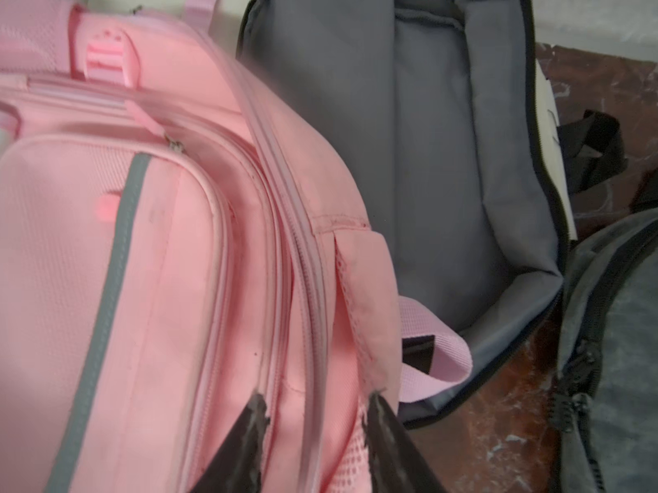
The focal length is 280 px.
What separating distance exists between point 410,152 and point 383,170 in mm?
37

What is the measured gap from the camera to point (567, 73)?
0.259m

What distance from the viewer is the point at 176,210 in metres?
0.116

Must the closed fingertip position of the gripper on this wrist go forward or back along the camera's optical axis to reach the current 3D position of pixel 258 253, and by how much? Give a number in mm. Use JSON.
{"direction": "forward", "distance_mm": 23}

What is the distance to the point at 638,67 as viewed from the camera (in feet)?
0.861

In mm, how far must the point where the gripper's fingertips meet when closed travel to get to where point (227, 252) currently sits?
65

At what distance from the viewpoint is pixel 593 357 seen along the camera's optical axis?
0.637 ft

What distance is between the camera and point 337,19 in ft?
0.719

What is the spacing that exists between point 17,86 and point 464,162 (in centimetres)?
28.0

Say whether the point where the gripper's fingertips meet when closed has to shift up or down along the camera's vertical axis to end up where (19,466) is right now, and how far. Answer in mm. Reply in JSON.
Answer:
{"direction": "down", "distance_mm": 28}

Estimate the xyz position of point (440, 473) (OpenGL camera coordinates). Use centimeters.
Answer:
(8.3, -16.0, -21.2)

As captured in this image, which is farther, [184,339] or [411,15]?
[411,15]

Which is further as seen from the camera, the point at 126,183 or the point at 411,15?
the point at 411,15

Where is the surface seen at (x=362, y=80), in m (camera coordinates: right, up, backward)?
(0.025, 0.120, -0.217)

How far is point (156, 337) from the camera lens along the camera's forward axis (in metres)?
0.107

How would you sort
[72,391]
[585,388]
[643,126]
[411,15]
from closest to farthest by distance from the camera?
1. [72,391]
2. [585,388]
3. [411,15]
4. [643,126]

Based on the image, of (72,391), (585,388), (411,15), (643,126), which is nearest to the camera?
(72,391)

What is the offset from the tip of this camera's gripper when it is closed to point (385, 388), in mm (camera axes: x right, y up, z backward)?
(24, 5, -4)

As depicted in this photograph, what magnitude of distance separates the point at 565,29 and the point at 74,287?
1.371ft

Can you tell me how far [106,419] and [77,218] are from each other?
0.079 m

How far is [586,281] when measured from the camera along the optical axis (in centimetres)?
20.4

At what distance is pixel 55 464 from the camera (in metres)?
0.101

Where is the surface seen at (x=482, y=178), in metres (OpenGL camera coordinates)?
(0.117, 0.049, -0.220)

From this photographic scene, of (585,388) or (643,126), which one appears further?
(643,126)

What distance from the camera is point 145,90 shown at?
13.9 cm

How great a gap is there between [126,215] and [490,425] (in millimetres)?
274

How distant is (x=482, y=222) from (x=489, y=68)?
0.108 m
